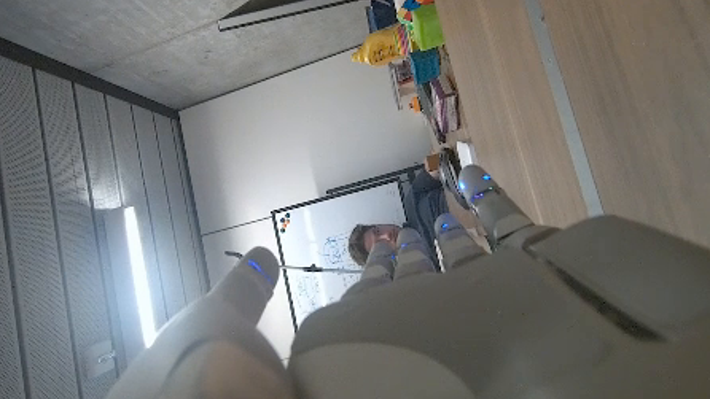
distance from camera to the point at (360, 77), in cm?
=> About 231.3 cm
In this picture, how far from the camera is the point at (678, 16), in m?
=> About 0.149 m
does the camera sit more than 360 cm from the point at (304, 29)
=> No
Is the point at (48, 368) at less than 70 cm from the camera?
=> No
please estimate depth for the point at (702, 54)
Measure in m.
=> About 0.144 m
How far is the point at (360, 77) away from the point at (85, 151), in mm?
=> About 1627 mm
